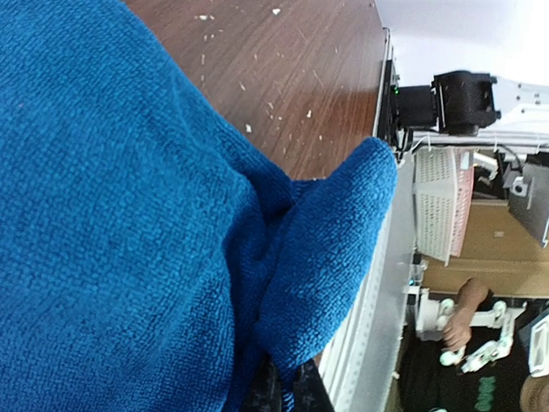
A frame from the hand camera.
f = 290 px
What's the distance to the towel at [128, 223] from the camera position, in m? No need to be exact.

0.06 metres

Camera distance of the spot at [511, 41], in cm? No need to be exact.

37 centimetres

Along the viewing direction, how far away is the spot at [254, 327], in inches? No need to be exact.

3 inches

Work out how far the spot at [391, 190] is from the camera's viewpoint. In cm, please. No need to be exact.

9 centimetres

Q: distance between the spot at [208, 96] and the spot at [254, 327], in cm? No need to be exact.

8 centimetres

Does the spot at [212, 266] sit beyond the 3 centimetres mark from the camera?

yes

